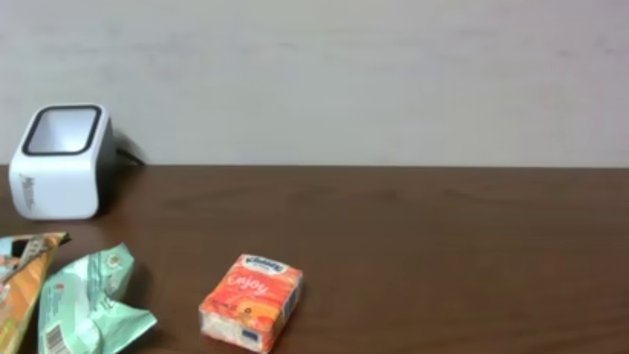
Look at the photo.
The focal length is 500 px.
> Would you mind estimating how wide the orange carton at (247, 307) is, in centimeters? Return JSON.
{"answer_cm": 5.5}
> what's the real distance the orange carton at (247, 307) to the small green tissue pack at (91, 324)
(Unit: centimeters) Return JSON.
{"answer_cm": 10.0}
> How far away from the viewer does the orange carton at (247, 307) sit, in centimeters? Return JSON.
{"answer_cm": 33.2}
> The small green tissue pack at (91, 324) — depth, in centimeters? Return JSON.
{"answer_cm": 31.0}
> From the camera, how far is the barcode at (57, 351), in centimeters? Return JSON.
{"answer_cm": 31.0}
